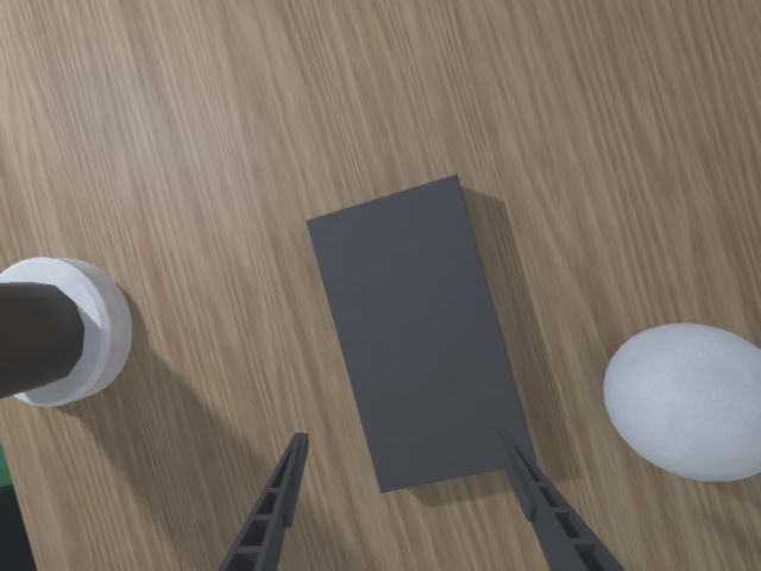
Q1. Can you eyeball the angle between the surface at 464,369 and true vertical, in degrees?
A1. 90 degrees

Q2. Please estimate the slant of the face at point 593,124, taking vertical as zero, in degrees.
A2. 90 degrees

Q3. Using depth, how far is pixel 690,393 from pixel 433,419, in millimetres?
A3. 108 millimeters

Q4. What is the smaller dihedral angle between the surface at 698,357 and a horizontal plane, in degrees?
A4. 50 degrees

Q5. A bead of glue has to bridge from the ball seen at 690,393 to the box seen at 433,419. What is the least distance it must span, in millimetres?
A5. 37 millimeters

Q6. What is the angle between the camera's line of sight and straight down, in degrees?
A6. 8 degrees

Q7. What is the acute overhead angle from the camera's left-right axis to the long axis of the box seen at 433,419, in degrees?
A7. 74 degrees

